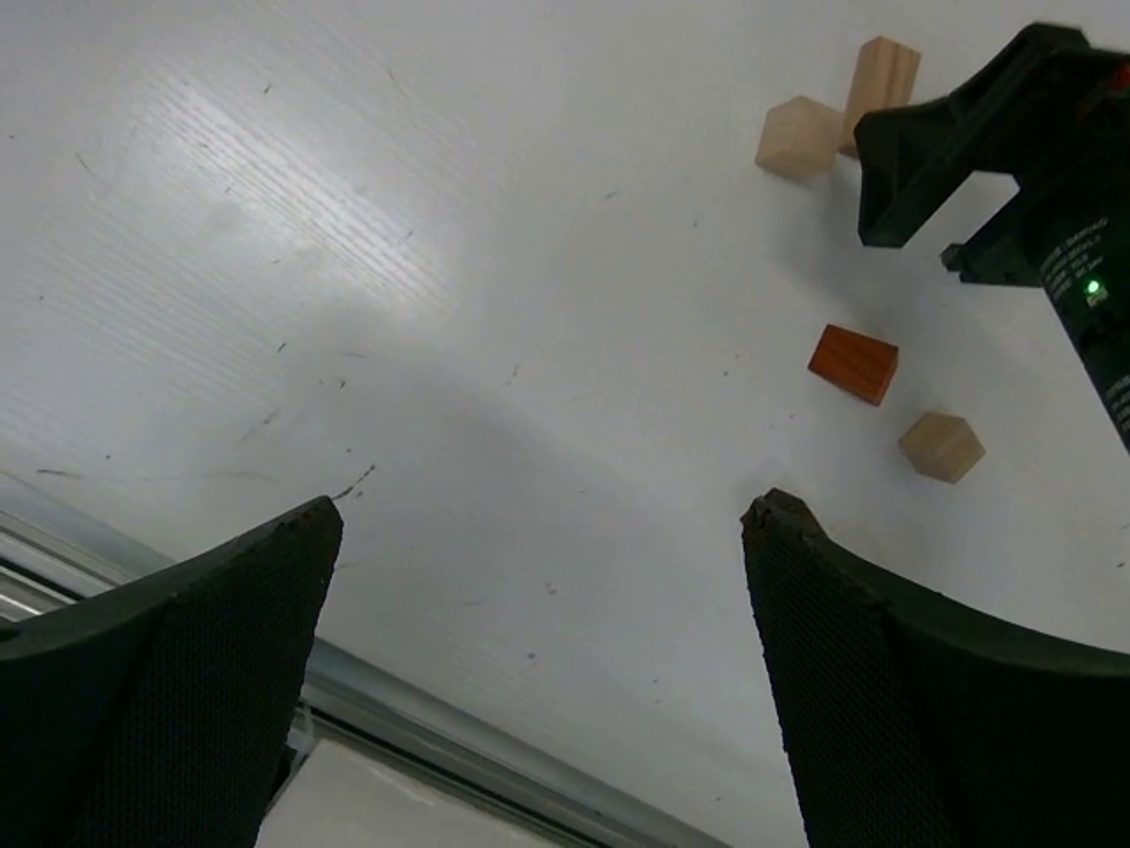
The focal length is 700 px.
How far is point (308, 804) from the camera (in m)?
0.356
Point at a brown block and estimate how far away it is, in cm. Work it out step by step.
Position in the image: (860, 363)
Opposite edges: (820, 343), (893, 379)
Apparent size = sqrt((893 - 820)**2 + (379 - 343)**2) = 81 px
True size ~ 4.5 cm
Depth = focal length * true size / apparent size = 700 * 4.5 / 81 = 38.9 cm
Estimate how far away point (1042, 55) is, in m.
0.226
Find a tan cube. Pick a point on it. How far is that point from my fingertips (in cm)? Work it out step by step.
Where the fingertips would meet: at (536, 507), depth ~ 14.9 cm
Tan cube: at (802, 128), depth ~ 34.8 cm
Ahead = object depth - fingertip depth = 34.8 - 14.9 = 19.9 cm
Right of the fingertips ~ 12.6 cm
Down from the fingertips ~ -16.9 cm
Distance = sqrt(ahead**2 + right**2 + down**2) = sqrt(19.9**2 + 12.6**2 + (-16.9)**2) = 29.0 cm
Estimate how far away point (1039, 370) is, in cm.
45.7
